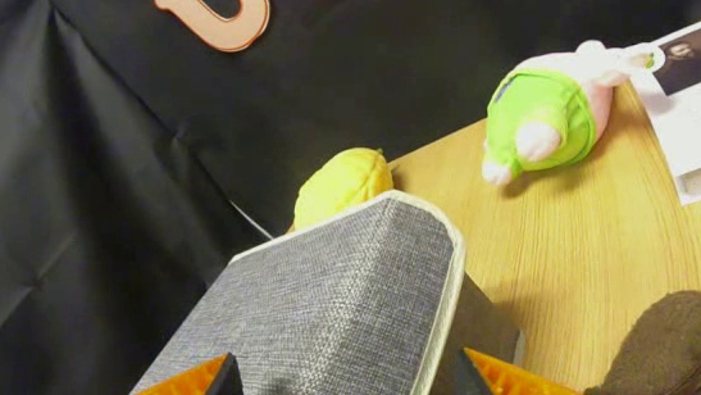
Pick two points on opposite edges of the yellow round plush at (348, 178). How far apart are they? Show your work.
Actual size ≈ 14.8 cm
Edges: (296, 202), (386, 161)
Size in the image = √((386 − 296)² + (202 − 161)²) = 99 px
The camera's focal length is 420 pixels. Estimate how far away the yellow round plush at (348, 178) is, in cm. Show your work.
Distance = focal length × actual size / size in the image = 420 × 14.8 / 99 = 62.8 cm
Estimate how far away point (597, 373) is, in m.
0.209
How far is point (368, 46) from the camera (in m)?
0.731
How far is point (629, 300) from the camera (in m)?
0.237
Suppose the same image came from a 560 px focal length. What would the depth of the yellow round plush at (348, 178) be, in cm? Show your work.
Distance = focal length × actual size / size in the image = 560 × 14.8 / 99 = 83.7 cm
